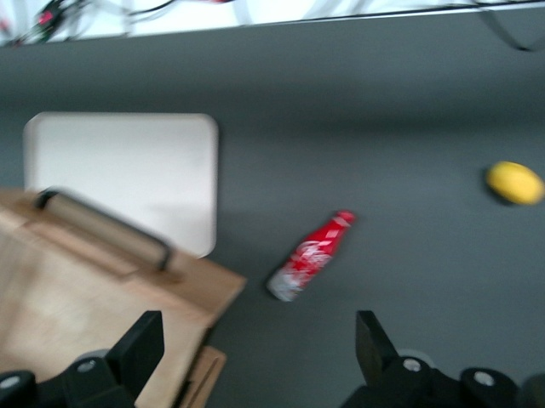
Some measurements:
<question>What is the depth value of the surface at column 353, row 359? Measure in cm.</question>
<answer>Approximately 60.8 cm.</answer>
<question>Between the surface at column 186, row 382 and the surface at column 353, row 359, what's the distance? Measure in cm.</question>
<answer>Approximately 36.3 cm.</answer>
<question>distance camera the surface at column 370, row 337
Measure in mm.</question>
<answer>Approximately 113 mm.</answer>
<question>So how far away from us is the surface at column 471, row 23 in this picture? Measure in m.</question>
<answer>Approximately 0.552 m.</answer>
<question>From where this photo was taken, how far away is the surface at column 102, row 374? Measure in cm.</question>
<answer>Approximately 9.3 cm.</answer>
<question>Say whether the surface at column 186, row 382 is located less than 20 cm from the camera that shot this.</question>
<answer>No.</answer>
